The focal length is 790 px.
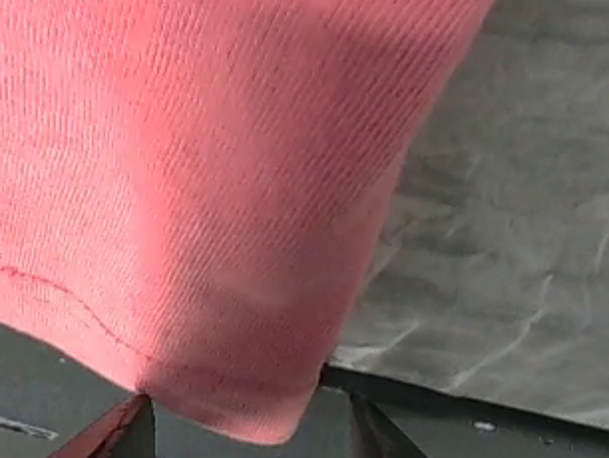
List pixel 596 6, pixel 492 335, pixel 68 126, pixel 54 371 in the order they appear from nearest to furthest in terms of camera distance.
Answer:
pixel 596 6 → pixel 68 126 → pixel 492 335 → pixel 54 371

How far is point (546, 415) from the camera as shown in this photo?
0.442 ft

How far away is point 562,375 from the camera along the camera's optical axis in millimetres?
124

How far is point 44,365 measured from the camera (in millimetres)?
176

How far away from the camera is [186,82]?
0.277ft

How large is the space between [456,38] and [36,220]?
0.071m

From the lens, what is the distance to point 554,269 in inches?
4.08

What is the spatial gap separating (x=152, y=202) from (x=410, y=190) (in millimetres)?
33

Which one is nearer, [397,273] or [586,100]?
[586,100]

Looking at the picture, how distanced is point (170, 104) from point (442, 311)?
0.175 feet

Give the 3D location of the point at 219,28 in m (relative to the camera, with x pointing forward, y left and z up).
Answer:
(0.078, 0.008, 0.019)

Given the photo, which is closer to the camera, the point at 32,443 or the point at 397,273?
the point at 397,273

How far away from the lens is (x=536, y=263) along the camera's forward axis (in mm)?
103

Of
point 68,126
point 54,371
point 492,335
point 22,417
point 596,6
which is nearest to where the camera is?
point 596,6

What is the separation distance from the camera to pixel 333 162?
0.286 ft

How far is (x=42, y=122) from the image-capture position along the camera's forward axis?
0.322ft

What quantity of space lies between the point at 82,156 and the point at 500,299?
6.0 cm

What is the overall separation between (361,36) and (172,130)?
2.7cm

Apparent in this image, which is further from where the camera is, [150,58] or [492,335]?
[492,335]

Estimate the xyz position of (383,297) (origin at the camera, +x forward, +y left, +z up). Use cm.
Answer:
(12.0, -1.2, -1.1)

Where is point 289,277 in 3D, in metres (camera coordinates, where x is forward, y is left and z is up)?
(0.107, 0.002, -0.007)

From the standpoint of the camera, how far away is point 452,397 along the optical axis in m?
0.139
